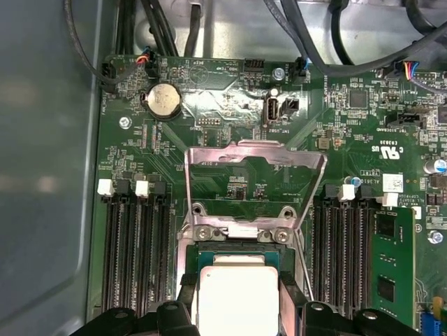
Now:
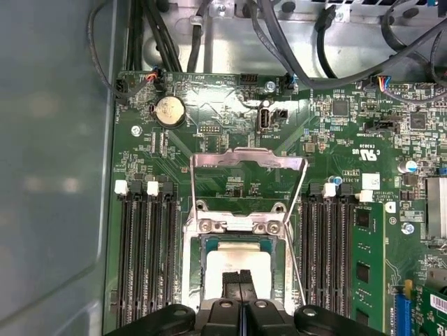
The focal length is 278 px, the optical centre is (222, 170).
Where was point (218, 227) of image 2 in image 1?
[218, 234]
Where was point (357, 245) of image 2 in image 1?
[379, 256]
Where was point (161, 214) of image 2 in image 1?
[152, 219]
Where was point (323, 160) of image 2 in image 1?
[339, 158]
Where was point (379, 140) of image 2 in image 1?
[402, 136]
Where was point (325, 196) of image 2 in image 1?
[342, 199]
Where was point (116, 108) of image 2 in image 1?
[103, 97]
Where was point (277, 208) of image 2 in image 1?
[286, 213]
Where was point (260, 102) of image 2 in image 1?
[267, 91]
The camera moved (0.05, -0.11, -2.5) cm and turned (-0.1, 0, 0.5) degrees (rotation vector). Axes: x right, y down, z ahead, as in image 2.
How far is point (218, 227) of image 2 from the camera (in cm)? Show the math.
Match in image 1: (218, 234)
Lens distortion: small
With the camera's turn undone = (218, 234) rotated by (0.1, 0, -0.5) degrees = (219, 234)
Shift in y = 234 − 227 = 7 px, too small to triangulate
Depth ≈ 18.8 cm
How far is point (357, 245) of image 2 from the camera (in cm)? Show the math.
Match in image 1: (379, 256)
Lens distortion: small
With the camera's turn undone = (379, 256) rotated by (0.1, 0, -0.5) degrees = (380, 254)
Shift in x = 380 − 357 = 23 px
Pixels from centre = 380 − 222 = 158 px
Depth = (focal length × move right − pixels from centre × move ahead) / shift = (278 × 0.05 − 158 × (-2.5)) / 23 = (13.9 − (-395)) / 23 = 408.9 / 23 = 17.8 cm
